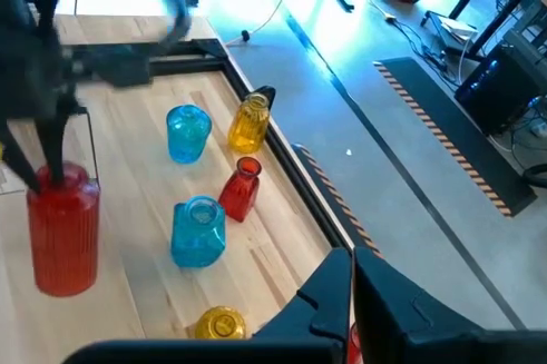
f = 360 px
If a finger tracing straight across the picture must touch the yellow vase at (x=248, y=127) before the striped strip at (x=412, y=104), does it start from the right or left?
left
In top-left-origin pixel coordinates, would checking whether the y of the red vase at (x=238, y=194) exceeds the y of the yellow vase at (x=248, y=127) return true?
yes
To grab the striped strip, should the gripper move toward the right or left side of the image?
right
Moving straight from the camera at a steady speed, which of the striped strip or the red vase at (x=238, y=194) would be reached sooner?
the red vase
Is the sign of range_to(the striped strip) minus range_to(the red vase at (x=238, y=194)) positive or negative?
positive
If the gripper ignored the item closer to the image's top edge, which of the red vase at (x=238, y=194) or the striped strip would it pick?
the red vase
